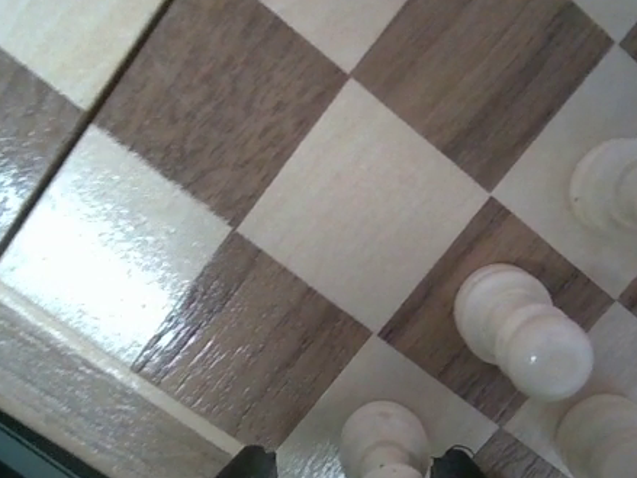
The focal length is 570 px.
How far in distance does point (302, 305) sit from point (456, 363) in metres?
0.029

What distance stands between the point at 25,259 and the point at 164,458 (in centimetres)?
4.2

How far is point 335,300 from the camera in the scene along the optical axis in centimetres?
9.7

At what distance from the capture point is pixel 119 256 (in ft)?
0.314

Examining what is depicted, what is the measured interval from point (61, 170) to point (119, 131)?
0.011m

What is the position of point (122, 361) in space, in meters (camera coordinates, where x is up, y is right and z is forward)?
(-0.021, -0.034, 0.099)

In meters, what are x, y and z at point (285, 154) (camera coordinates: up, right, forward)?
(0.013, -0.005, 0.093)

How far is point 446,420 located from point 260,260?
0.145 ft

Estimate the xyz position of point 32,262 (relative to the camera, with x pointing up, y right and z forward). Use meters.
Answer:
(-0.004, -0.047, 0.096)

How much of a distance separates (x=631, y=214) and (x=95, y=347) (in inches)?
3.47

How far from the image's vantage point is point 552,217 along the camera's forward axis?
0.094 metres

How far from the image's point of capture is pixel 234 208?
0.094 m

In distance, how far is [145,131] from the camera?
9.2cm

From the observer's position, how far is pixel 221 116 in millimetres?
92

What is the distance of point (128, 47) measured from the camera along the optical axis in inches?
3.55

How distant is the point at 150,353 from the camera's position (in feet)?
0.323

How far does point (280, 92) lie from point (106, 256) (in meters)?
0.039

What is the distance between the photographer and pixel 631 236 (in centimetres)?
9.4
